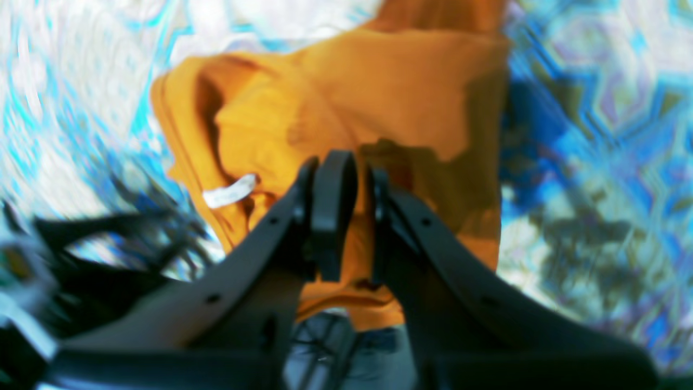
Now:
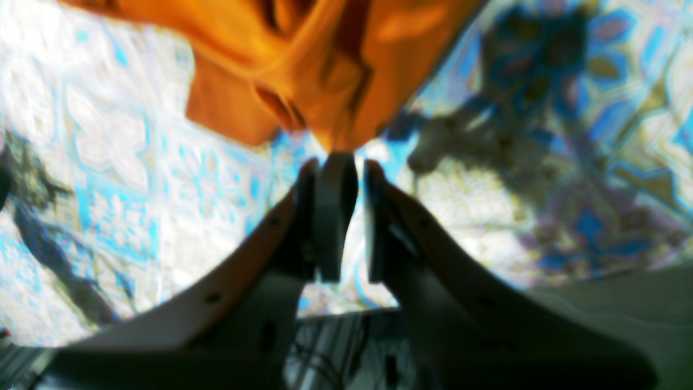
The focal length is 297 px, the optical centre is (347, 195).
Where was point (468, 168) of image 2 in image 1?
[589, 245]
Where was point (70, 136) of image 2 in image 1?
[170, 41]
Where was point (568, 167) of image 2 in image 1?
[682, 282]
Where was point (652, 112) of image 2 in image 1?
out of view
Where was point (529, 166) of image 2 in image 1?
[648, 267]
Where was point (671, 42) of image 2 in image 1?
out of view
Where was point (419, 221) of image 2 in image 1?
on the gripper
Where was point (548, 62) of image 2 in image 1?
out of view
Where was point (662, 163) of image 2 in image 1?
out of view
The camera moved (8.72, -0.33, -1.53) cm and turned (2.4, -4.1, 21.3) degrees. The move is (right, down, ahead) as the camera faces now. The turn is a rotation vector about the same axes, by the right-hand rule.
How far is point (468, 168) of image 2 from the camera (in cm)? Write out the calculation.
Same point in image 1: (589, 245)
Lens distortion: small
Without the rotation = (589, 245) rotated by (-2.4, 4.1, -21.3) degrees = (631, 159)
Shift in x = 631 - 468 = 163 px
Pixels from centre = 631 - 347 = 284 px
Depth = (focal length × move right - pixels from centre × move ahead) / shift = (297 × 8.72 - 284 × (-1.53)) / 163 = (2589.84 - (-434.52)) / 163 = 3024.36 / 163 = 18.6 cm
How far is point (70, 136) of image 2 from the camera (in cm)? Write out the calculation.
Same point in image 1: (170, 41)
Lens distortion: small
Without the rotation = (170, 41) rotated by (-2.4, 4.1, -21.3) degrees = (161, 128)
Shift in x = 161 - 70 = 91 px
Pixels from centre = 161 - 347 = -186 px
Depth = (focal length × move right - pixels from centre × move ahead) / shift = (297 × 8.72 - (-186) × (-1.53)) / 91 = (2589.84 - 284.58) / 91 = 2305.26 / 91 = 25.3 cm
